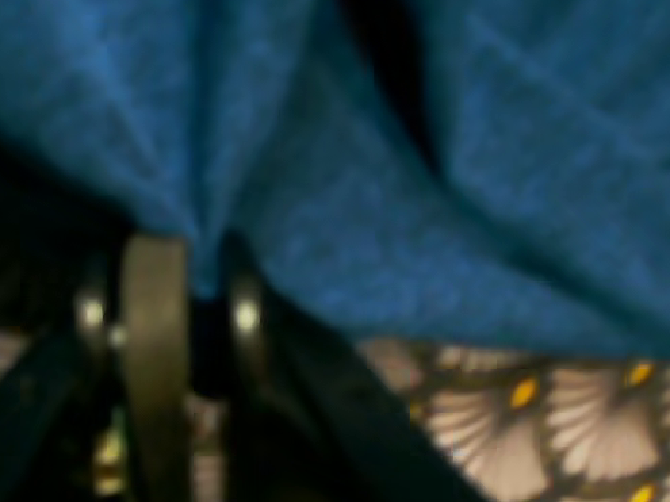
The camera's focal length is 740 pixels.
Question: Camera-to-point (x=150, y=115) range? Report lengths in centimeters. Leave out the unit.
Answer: 10.8

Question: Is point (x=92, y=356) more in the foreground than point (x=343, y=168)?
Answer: yes

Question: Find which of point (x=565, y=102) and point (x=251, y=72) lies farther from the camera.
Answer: point (x=565, y=102)

